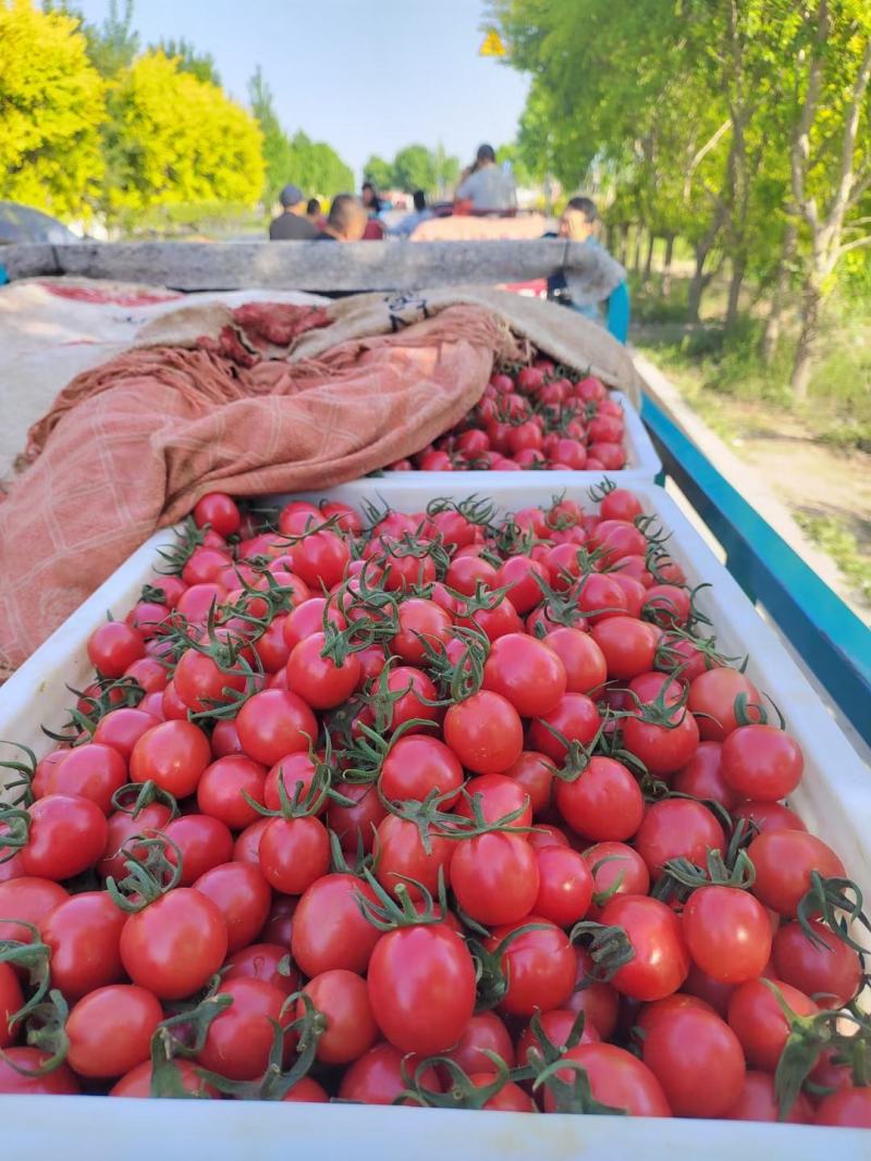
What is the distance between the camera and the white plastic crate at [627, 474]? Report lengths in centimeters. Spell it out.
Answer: seventy-eight centimetres
